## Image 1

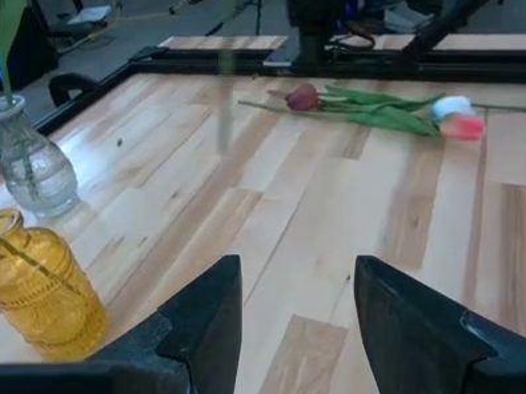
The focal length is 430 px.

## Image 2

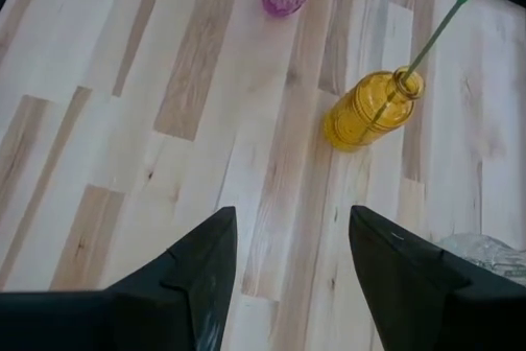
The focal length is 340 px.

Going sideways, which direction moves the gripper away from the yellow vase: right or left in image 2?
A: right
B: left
B
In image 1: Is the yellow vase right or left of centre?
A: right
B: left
B
